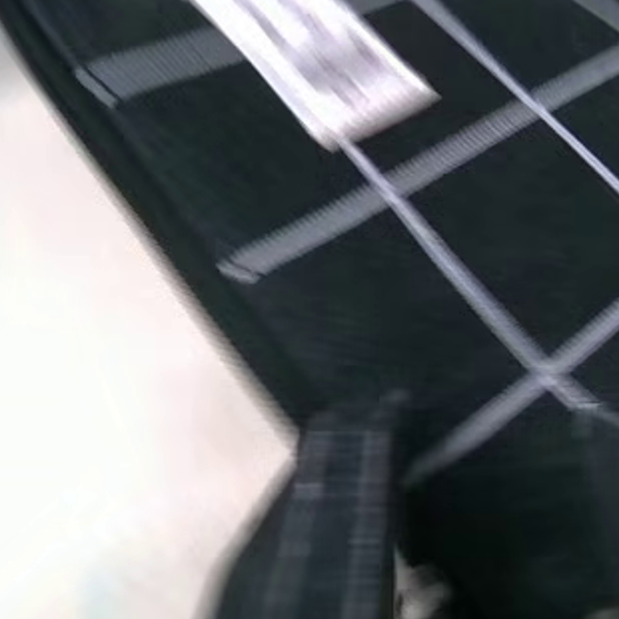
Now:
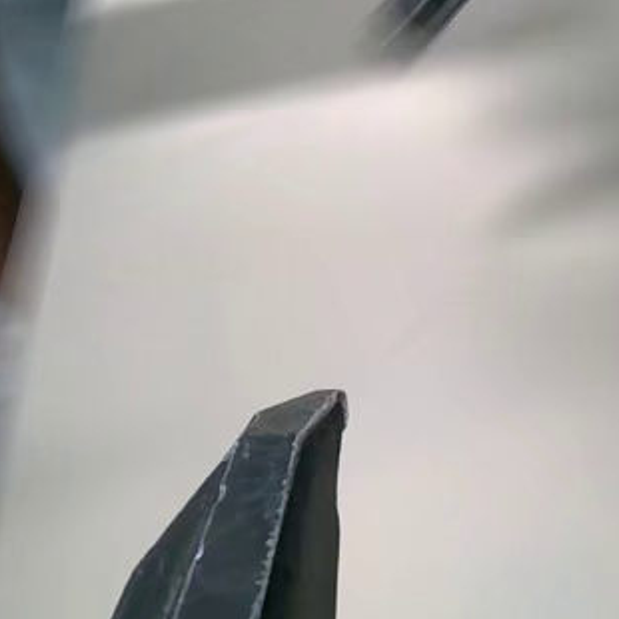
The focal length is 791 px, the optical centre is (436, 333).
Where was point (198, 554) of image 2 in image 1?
on the gripper
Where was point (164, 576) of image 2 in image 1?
on the gripper
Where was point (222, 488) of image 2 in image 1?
on the gripper
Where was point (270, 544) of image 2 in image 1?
on the gripper
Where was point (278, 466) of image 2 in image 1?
on the gripper
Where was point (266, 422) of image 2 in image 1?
on the gripper
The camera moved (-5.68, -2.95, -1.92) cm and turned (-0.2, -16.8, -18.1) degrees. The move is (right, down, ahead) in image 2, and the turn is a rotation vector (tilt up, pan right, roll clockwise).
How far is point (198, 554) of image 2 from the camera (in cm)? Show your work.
In image 1: it moves with the camera, so can't triangulate
Depth ≈ 6.4 cm
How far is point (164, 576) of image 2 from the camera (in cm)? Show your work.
In image 1: it moves with the camera, so can't triangulate
Depth ≈ 6.4 cm
